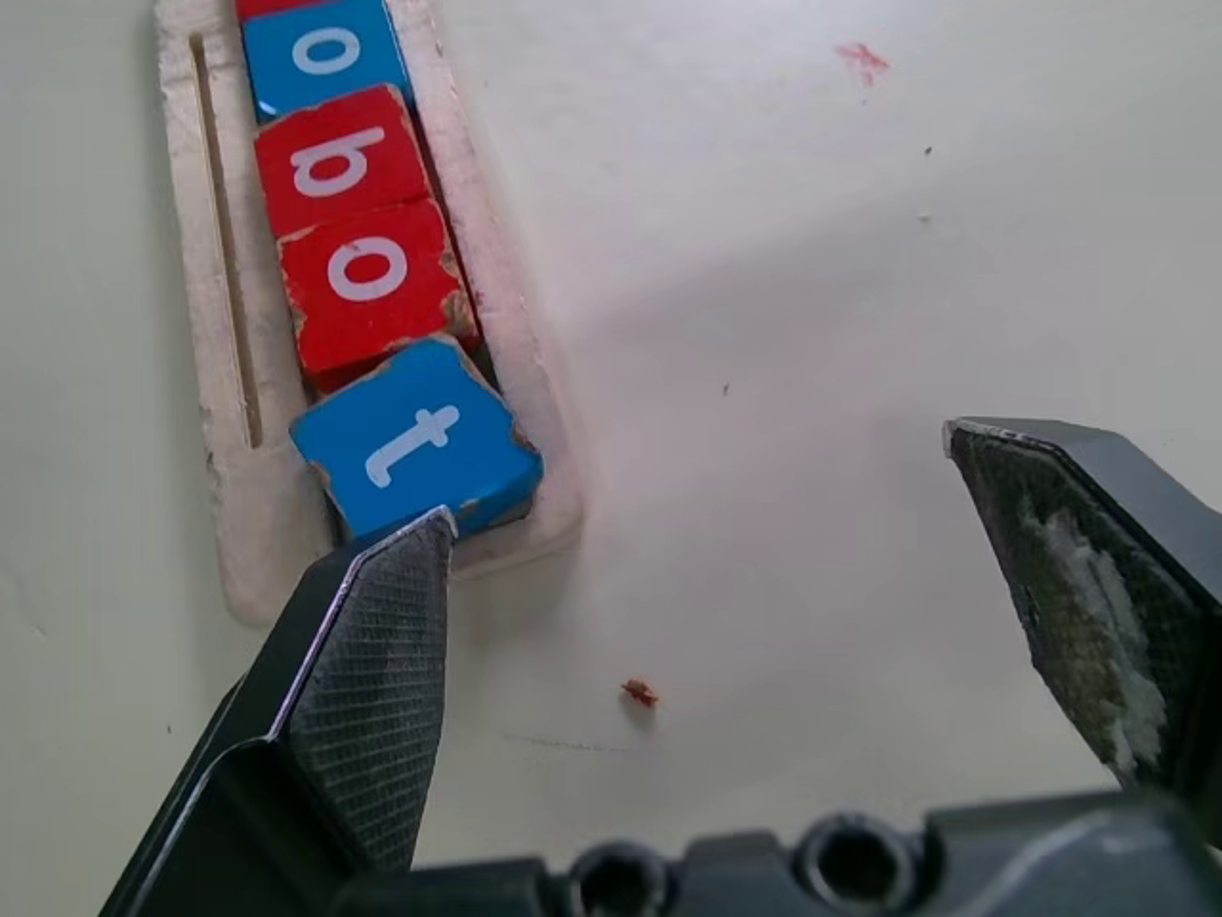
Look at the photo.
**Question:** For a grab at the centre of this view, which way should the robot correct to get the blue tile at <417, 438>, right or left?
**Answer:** left

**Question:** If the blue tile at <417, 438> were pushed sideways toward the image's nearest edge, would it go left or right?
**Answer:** left

